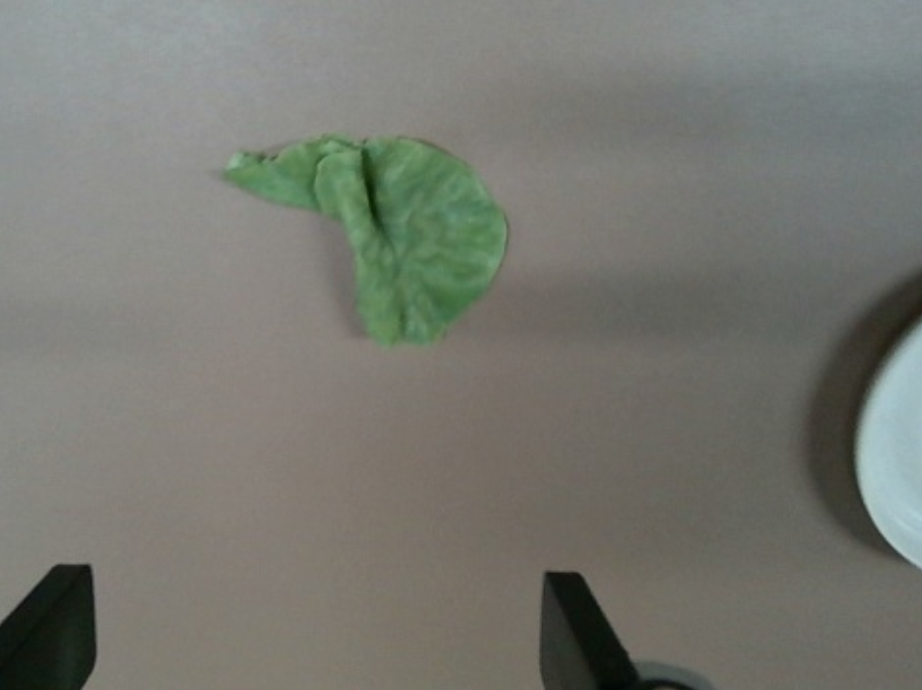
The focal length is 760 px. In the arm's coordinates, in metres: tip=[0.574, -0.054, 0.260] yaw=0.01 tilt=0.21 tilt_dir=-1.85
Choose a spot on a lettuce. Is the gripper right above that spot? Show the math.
Lettuce: at (410, 236)
Spot straight below the gripper: (373, 312)
Error right in the picture ≈ 0.019 m
Error up in the picture ≈ 0.036 m
Picture right, in the arm's axes = (cos(yaw), sin(yaw)) = (cos(0.01), sin(0.01)) = (1.000, 0.010)
Picture up, in the arm's axes = (-sin(yaw), cos(yaw)) = (-0.010, 1.000)
Move = error right × picture right + error up × picture up = 0.019 × (1.000, 0.010) + 0.036 × (-0.010, 1.000) = (0.019, 0.036) m
New position = tip + move = (0.574, -0.054) + (0.019, 0.036) = (0.593, -0.018) m
Length of the move = √(0.019² + 0.036²) = 0.041 m
Lined up (within 0.02 m)? 0.041 ≥ 0.02, so no
